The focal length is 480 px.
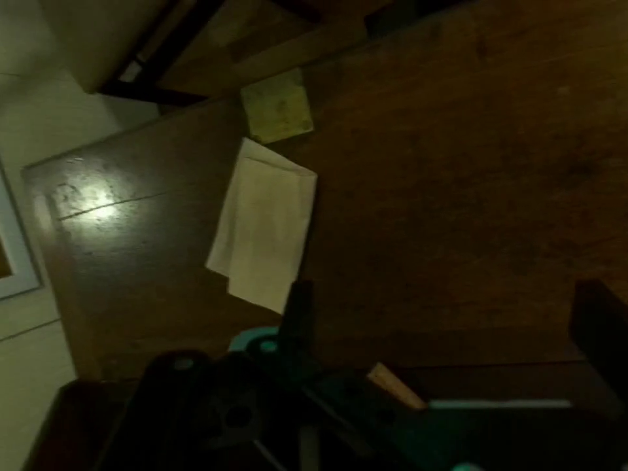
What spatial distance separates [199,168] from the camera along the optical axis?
1.911ft

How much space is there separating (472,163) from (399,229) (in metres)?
0.095

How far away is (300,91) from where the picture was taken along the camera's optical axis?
0.504 metres

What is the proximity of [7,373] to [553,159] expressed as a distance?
1.010 m

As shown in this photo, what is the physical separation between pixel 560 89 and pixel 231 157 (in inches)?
13.62

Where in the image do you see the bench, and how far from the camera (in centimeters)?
(492,197), 42.7 centimeters

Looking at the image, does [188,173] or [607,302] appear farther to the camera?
[188,173]

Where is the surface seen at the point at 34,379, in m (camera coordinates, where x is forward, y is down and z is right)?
(0.987, 0.282, -0.542)

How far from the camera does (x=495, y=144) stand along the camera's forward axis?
0.419 meters

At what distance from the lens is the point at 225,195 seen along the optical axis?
57.2 cm

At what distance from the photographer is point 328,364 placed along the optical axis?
0.550 metres

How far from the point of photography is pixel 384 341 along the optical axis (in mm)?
504

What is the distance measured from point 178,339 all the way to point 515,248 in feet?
1.496

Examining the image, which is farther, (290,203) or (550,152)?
(290,203)

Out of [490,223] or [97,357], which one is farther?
[97,357]

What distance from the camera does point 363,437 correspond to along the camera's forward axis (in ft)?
0.261

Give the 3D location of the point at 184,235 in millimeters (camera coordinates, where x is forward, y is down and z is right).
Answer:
(617, 0, -161)

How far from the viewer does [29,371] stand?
0.985 metres
